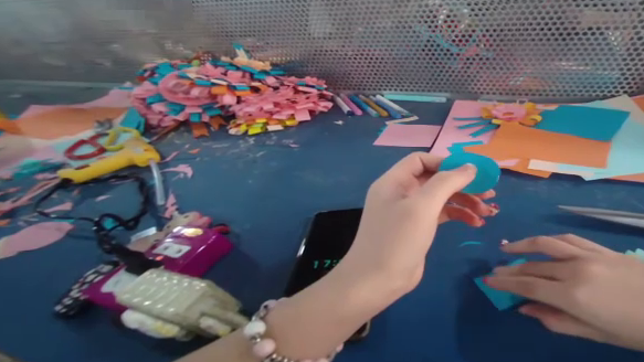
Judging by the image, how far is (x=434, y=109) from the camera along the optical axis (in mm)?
554

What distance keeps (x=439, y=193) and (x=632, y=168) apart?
0.296 m

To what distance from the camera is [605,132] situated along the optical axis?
1.205 ft

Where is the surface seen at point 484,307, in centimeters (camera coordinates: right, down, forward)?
(12.0, 12.9, 25.0)

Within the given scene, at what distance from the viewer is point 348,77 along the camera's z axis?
0.775 meters

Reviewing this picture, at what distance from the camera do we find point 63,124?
876 mm

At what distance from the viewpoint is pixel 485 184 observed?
200 millimetres

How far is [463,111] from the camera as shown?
505 millimetres

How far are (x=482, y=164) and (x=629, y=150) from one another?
0.286 m

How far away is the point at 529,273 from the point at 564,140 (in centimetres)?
27.8

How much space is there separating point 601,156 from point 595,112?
0.436ft

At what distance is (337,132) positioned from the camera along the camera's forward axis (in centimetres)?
57.3

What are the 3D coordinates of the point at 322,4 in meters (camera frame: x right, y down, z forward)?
(-0.002, -0.641, 0.957)

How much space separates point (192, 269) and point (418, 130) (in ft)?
1.153

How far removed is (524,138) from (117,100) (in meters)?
0.938

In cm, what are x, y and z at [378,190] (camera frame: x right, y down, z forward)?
(3.4, 0.9, 21.7)

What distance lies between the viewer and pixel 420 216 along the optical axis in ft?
0.617

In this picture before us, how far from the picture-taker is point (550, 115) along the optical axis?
431 mm
